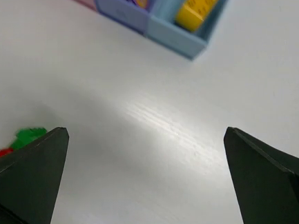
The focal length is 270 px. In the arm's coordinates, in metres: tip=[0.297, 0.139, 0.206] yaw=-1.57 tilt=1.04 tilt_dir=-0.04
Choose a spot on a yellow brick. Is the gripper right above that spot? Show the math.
Yellow brick: pixel (196, 6)
Spot straight below the gripper: (135, 137)
Error right in the image: about 0.074 m
Error up in the image: about 0.162 m
Image right, in the arm's axes = (cos(yaw), sin(yaw)) = (cos(-1.57), sin(-1.57)) = (0.001, -1.000)
Image up, in the arm's axes = (-sin(yaw), cos(yaw)) = (1.000, 0.001)
Move = error right * image right + error up * image up = 0.074 * (0.001, -1.000) + 0.162 * (1.000, 0.001) = (0.162, -0.074) m
Goal = tip + move = (0.297, 0.139) + (0.162, -0.074) = (0.459, 0.065) m
Length of the move = sqrt(0.162^2 + (-0.074)^2) = 0.178 m
Lined up (within 0.02 m)? 0.178 >= 0.02, so no
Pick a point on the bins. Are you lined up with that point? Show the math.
Bins: pixel (179, 36)
Spot straight below the gripper: (135, 137)
Error right in the image: about 0.048 m
Error up in the image: about 0.115 m
Image right, in the arm's axes = (cos(yaw), sin(yaw)) = (cos(-1.57), sin(-1.57)) = (0.001, -1.000)
Image up, in the arm's axes = (-sin(yaw), cos(yaw)) = (1.000, 0.001)
Move = error right * image right + error up * image up = 0.048 * (0.001, -1.000) + 0.115 * (1.000, 0.001) = (0.115, -0.048) m
Goal = tip + move = (0.297, 0.139) + (0.115, -0.048) = (0.412, 0.091) m
Length of the move = sqrt(0.115^2 + (-0.048)^2) = 0.125 m
Lined up (within 0.02 m)? 0.125 >= 0.02, so no
